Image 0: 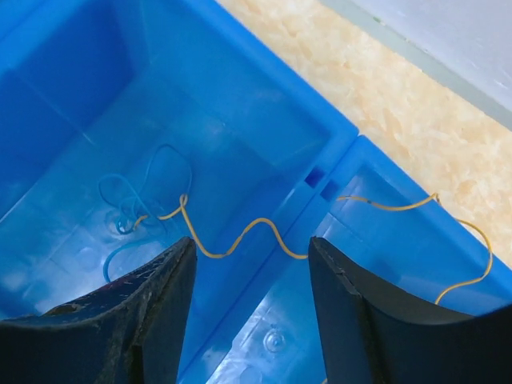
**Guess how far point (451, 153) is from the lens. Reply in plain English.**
Close to 32.9 cm.

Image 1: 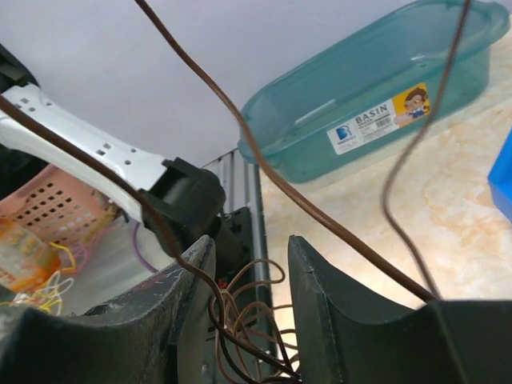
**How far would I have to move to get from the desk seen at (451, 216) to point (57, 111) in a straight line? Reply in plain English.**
Estimated: 42.4 cm.

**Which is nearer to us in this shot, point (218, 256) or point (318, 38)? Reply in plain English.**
Point (218, 256), I think.

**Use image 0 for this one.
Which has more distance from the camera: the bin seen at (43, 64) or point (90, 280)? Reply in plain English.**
Point (90, 280) is the more distant one.

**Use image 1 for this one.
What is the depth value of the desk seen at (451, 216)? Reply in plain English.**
Estimated at 33.0 cm.

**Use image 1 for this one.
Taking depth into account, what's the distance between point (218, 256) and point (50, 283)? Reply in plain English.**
About 44.6 cm apart.

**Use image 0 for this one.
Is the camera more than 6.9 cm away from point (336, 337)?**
yes

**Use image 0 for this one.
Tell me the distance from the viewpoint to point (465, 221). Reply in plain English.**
Point (465, 221) sits about 32.6 cm away.

